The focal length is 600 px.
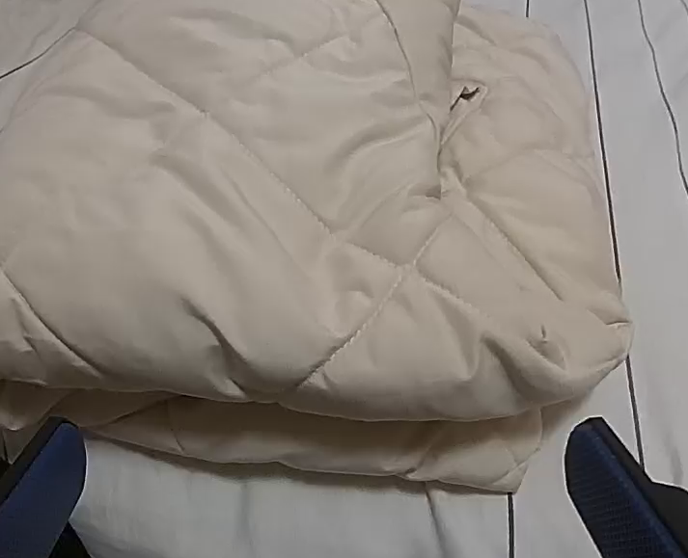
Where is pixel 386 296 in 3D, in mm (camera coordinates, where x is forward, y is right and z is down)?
(181, 13, 5)

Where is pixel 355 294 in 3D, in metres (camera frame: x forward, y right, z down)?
(0.180, 0.004, 0.005)

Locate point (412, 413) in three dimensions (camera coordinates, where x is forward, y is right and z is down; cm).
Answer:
(18.3, 2.1, 4.2)

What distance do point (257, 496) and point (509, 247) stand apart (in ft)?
0.446

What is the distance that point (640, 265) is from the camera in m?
0.289

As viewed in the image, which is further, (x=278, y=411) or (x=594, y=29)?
(x=594, y=29)

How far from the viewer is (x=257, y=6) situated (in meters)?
0.243

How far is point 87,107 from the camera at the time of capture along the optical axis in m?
0.220

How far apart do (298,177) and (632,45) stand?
0.385 m

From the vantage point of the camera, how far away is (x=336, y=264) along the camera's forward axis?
18.6cm

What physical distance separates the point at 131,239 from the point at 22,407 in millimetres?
113

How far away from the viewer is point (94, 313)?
0.568 feet

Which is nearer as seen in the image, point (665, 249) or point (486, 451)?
point (486, 451)

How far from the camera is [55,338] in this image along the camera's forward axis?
17.5 centimetres

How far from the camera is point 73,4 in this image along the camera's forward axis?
1.902 ft

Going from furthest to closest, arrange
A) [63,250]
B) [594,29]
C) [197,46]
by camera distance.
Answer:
[594,29] → [197,46] → [63,250]

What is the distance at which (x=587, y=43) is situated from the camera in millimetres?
441

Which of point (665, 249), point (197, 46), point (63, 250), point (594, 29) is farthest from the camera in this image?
point (594, 29)

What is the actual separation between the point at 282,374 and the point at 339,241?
0.048 metres

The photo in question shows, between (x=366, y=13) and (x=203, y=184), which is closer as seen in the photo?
(x=203, y=184)

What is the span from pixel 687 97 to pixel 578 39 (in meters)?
0.110

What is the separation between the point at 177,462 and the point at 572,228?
186 millimetres

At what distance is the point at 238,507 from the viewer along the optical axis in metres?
0.223
